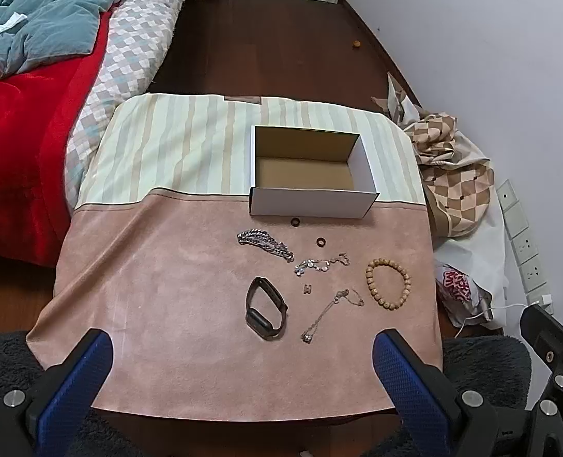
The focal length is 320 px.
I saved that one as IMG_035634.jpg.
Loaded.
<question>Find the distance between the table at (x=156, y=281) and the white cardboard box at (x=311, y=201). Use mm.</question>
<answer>238 millimeters.</answer>
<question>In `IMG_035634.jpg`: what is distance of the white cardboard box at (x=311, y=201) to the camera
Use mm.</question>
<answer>439 millimeters.</answer>
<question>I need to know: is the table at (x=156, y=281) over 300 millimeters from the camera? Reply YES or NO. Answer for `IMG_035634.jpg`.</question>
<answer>YES.</answer>
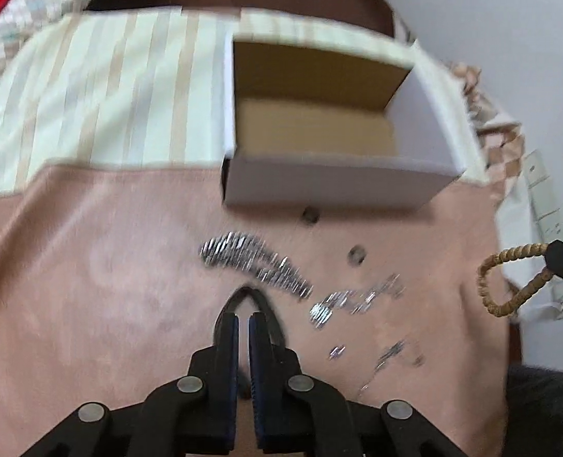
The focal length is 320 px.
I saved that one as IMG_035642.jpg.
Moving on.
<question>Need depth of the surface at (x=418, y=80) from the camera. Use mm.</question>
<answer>258 millimeters.</answer>
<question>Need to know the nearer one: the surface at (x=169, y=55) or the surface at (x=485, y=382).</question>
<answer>The surface at (x=485, y=382).</answer>
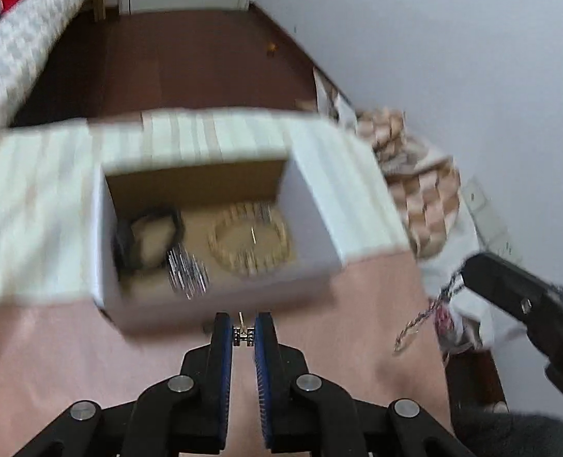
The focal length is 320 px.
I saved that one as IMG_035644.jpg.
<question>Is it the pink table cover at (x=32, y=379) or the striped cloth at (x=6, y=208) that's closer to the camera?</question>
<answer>The pink table cover.</answer>
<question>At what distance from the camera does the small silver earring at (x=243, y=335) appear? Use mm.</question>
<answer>130 millimeters.</answer>
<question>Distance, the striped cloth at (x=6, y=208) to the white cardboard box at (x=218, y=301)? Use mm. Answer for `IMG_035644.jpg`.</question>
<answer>259 millimeters.</answer>
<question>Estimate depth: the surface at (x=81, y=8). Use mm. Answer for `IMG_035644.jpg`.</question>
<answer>1417 millimeters.</answer>
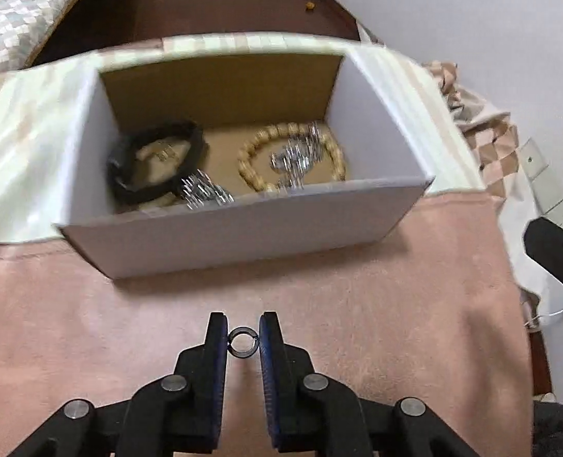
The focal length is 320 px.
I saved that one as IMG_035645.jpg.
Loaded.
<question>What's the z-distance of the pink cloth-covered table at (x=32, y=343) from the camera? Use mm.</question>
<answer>138 millimeters.</answer>
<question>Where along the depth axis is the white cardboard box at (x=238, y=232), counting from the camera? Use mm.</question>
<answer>149 millimeters.</answer>
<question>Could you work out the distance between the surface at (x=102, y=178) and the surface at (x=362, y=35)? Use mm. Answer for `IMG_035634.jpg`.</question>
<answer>1964 millimeters.</answer>
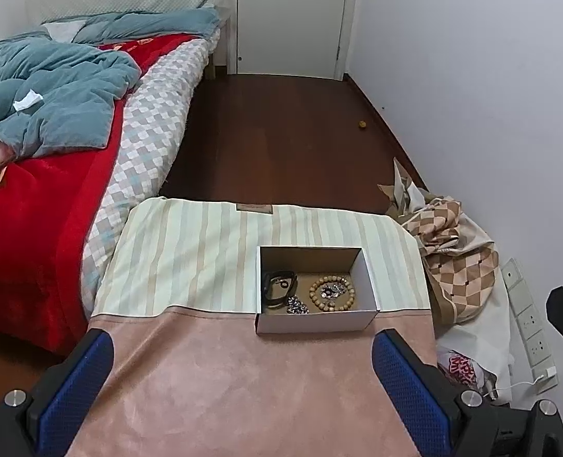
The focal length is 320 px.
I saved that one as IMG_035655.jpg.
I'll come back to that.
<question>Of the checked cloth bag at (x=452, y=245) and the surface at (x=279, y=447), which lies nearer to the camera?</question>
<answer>The surface at (x=279, y=447).</answer>
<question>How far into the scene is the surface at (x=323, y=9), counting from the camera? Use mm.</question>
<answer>1918 millimeters.</answer>
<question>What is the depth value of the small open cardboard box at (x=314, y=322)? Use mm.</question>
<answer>447 millimeters.</answer>
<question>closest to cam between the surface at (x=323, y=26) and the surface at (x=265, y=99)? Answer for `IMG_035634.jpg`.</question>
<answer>The surface at (x=265, y=99).</answer>
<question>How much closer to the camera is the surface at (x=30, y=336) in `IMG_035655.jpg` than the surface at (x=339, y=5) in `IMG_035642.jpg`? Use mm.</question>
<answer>680 millimeters.</answer>
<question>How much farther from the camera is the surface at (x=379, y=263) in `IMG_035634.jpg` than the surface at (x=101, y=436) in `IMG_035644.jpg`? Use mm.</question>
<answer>399 millimeters.</answer>
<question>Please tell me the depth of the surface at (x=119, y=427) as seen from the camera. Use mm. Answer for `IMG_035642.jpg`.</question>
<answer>61 millimeters.</answer>
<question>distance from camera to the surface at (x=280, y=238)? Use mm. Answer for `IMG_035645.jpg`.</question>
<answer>164 millimeters.</answer>
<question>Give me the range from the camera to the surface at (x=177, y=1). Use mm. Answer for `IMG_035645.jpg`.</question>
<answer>1267 millimeters.</answer>
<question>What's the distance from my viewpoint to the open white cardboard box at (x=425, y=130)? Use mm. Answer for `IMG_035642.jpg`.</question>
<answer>258 millimeters.</answer>
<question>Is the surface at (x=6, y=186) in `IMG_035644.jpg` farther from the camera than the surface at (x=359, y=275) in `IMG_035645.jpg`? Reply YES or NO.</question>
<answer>YES.</answer>
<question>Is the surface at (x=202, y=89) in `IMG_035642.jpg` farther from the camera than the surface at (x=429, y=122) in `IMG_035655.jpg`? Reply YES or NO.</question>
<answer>NO.</answer>
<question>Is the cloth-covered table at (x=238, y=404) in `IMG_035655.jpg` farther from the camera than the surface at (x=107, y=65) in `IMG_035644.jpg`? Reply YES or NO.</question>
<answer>NO.</answer>
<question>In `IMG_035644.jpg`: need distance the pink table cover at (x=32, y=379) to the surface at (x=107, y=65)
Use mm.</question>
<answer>1478 millimeters.</answer>
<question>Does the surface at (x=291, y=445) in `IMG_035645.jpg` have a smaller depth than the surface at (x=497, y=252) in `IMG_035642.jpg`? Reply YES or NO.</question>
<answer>YES.</answer>
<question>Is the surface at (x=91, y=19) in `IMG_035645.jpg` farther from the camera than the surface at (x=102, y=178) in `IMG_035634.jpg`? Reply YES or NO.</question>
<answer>YES.</answer>
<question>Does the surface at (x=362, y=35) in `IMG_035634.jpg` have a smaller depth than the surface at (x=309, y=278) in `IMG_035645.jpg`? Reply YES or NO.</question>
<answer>NO.</answer>
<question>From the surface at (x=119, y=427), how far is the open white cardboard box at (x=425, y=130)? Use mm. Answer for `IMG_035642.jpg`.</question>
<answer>297 millimeters.</answer>
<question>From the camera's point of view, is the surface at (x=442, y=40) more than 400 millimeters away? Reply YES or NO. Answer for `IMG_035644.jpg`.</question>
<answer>YES.</answer>
